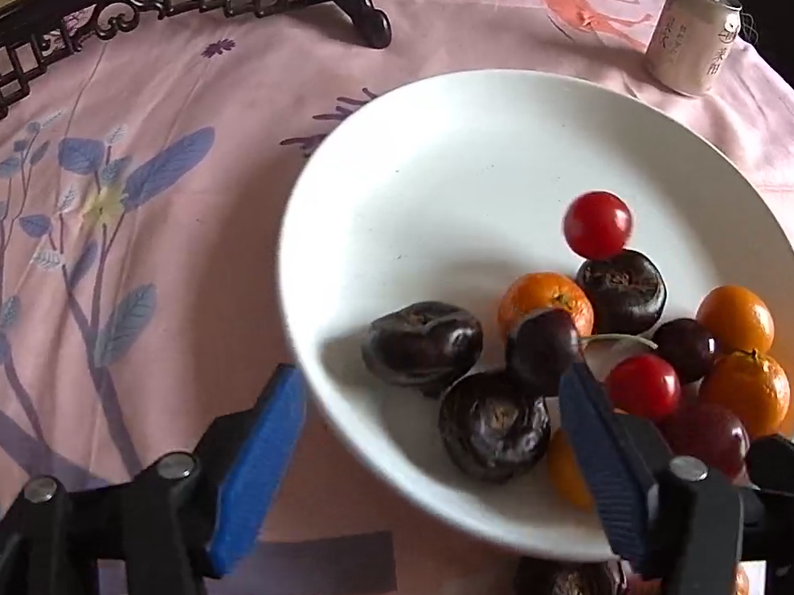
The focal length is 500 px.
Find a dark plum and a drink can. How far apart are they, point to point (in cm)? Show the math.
Dark plum: pixel (423, 348), depth: about 16.0 cm
Drink can: pixel (700, 25), depth: about 30.9 cm
Difference across the image: about 28.8 cm
Depth difference = 30.9 - 16.0 = 14.9 cm
Total distance = sqrt(difference across the image^2 + depth difference^2) = sqrt(28.8^2 + 14.9^2) = 32.4 cm
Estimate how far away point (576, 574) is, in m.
0.135
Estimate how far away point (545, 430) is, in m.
0.159
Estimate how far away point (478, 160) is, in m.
0.266
